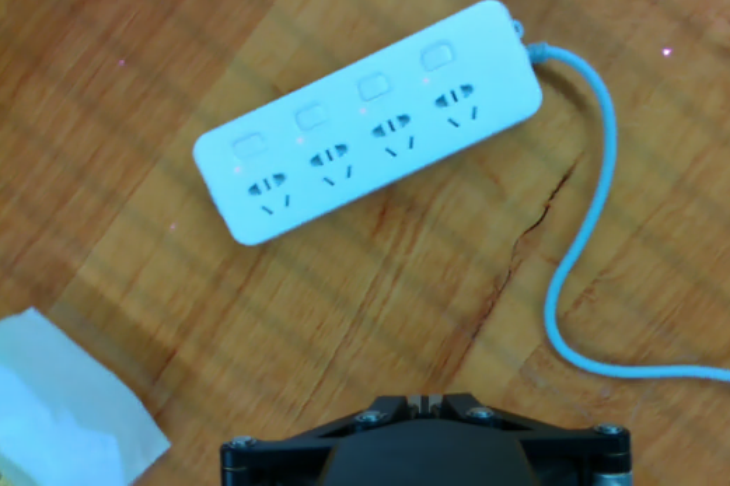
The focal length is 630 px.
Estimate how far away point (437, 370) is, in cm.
43.0
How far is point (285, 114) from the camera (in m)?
0.386
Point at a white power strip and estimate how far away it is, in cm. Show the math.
Location: (369, 129)
Endpoints: (213, 199), (530, 47)
Size in pixels = √((530 − 213)² + (199 − 47)²) = 352 px
Real size ≈ 21.4 cm
Distance from the camera = focal length × real size / size in pixels = 630 × 21.4 / 352 = 38.3 cm
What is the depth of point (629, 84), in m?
0.410
